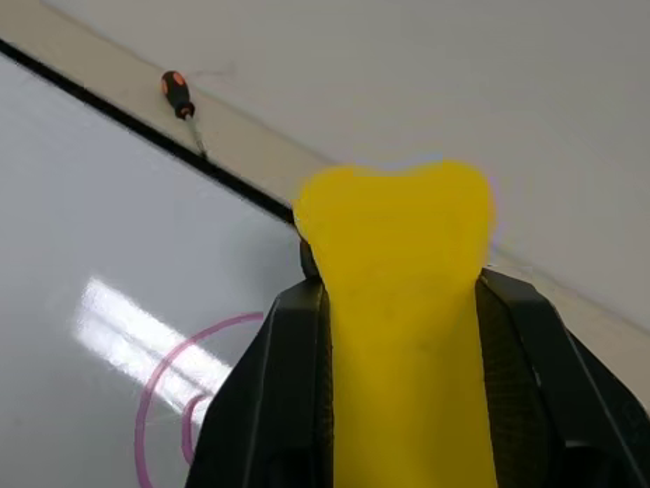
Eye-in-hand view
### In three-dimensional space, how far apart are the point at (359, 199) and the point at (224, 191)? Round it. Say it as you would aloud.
Seven centimetres

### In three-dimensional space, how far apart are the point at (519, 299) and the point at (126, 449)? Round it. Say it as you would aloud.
Nine centimetres

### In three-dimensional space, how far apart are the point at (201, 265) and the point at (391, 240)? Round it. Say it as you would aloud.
Six centimetres

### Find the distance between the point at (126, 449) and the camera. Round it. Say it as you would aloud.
Twelve centimetres

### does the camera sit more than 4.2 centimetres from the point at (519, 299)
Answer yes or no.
Yes

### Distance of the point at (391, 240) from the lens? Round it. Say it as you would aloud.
Ten centimetres

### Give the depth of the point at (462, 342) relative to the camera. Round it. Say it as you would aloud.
Nine centimetres

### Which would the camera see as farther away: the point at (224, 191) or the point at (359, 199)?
The point at (224, 191)

